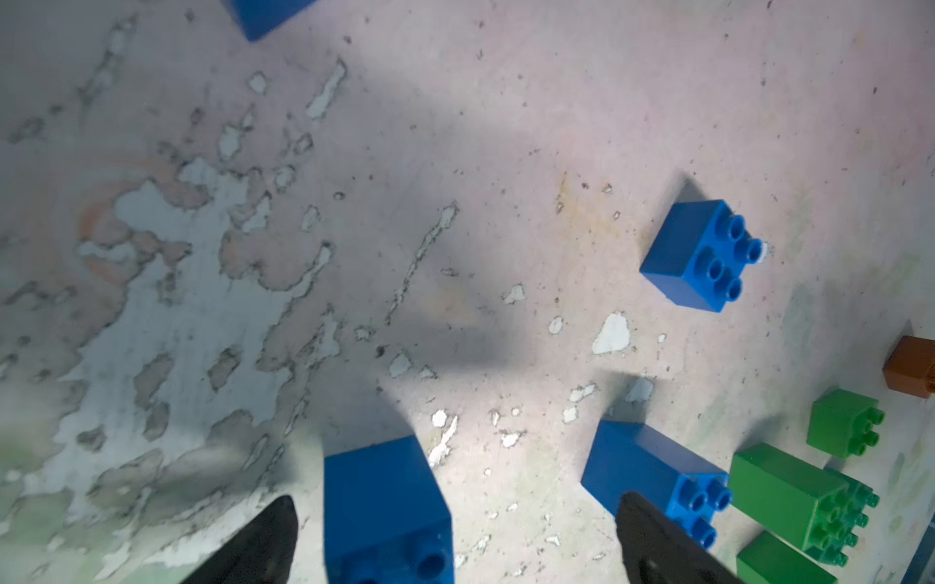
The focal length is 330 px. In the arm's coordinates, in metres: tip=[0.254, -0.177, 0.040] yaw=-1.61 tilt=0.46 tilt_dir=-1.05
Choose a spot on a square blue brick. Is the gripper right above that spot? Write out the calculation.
Square blue brick: pixel (385, 510)
Spot straight below the gripper: (428, 443)
Gap right in the picture ≈ -0.021 m
Gap up in the picture ≈ 0.002 m
Picture right, in the arm's axes = (cos(yaw), sin(yaw)) = (cos(-1.61), sin(-1.61)) = (-0.039, -0.999)
Picture up, in the arm's axes = (-sin(yaw), cos(yaw)) = (0.999, -0.039)
Move = gap right × picture right + gap up × picture up = -0.021 × (-0.039, -0.999) + 0.002 × (0.999, -0.039) = (0.003, 0.021) m
New position = tip + move = (0.254, -0.177) + (0.003, 0.021) = (0.257, -0.156) m
Length of the move = √(0.003² + 0.021²) = 0.021 m
Lined up (within 0.02 m)? 0.021 ≥ 0.02, so no
